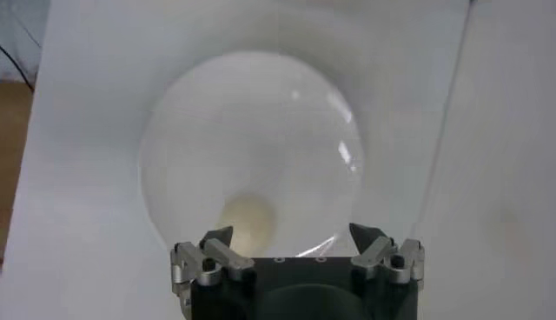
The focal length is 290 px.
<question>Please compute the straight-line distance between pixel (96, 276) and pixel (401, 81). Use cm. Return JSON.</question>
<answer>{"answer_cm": 52.5}</answer>
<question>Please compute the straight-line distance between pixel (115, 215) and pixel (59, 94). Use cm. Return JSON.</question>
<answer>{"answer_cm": 15.9}</answer>
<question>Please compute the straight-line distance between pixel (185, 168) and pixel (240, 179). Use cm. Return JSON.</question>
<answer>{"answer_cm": 7.5}</answer>
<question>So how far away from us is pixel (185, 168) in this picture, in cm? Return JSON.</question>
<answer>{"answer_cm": 37.7}</answer>
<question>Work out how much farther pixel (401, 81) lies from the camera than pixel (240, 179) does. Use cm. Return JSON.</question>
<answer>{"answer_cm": 6.1}</answer>
